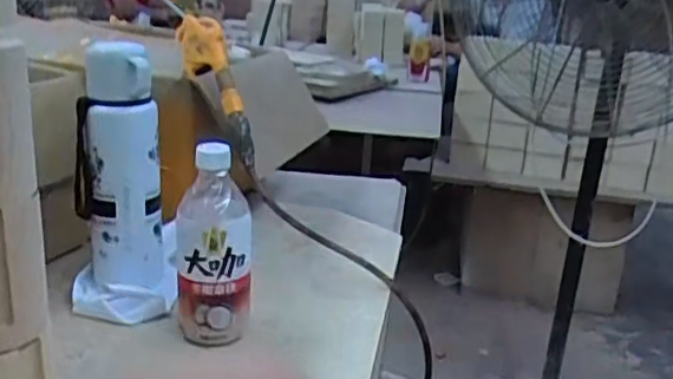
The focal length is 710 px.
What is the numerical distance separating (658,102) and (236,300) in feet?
3.92

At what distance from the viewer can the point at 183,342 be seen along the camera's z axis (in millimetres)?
664

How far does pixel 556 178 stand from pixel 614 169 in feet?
0.57

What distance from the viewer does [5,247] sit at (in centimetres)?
45.3

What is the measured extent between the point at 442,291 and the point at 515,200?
1.216ft

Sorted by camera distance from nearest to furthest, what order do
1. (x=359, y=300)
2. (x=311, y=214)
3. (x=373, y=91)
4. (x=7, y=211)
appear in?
(x=7, y=211)
(x=359, y=300)
(x=311, y=214)
(x=373, y=91)

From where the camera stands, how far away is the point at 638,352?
81.54 inches

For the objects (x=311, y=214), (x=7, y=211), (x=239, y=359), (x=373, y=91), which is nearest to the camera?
(x=7, y=211)

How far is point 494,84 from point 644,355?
42.19 inches

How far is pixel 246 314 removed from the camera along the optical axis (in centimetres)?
65.3

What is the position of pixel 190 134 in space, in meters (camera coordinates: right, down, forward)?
(-0.172, -0.065, 0.835)

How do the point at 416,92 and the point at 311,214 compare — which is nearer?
the point at 311,214

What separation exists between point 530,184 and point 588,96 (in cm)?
59.8

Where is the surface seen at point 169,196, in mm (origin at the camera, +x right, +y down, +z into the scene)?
(-218, 9, 925)

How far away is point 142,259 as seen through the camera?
0.73 m

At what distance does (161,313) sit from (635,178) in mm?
1898

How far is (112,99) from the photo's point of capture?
2.276ft

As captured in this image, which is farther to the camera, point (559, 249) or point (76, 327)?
point (559, 249)

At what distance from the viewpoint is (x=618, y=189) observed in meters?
2.22

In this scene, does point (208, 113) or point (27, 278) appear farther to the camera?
point (208, 113)

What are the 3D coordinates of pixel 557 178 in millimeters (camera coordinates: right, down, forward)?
(700, -34, 2228)

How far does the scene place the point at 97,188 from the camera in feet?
2.33

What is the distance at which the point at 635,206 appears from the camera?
2236mm
